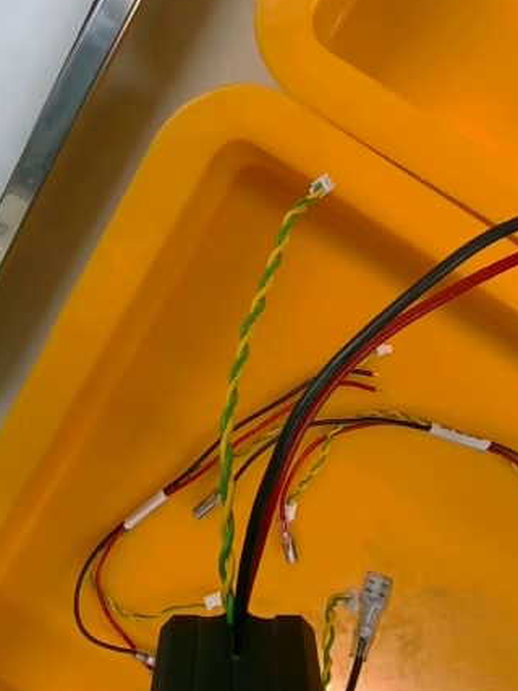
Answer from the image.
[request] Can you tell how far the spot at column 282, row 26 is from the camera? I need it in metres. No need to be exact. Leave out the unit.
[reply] 0.17
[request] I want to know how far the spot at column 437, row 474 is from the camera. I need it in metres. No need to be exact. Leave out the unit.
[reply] 0.26
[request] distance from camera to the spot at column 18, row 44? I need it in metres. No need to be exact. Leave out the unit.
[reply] 0.23
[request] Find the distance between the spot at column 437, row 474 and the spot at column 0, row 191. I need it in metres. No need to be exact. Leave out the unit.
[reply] 0.21
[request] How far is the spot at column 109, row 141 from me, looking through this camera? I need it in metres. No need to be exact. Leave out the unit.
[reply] 0.24
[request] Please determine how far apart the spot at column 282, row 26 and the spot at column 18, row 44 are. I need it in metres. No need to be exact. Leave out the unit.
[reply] 0.12
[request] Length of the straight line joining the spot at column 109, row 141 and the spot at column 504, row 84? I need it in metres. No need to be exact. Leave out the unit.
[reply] 0.15
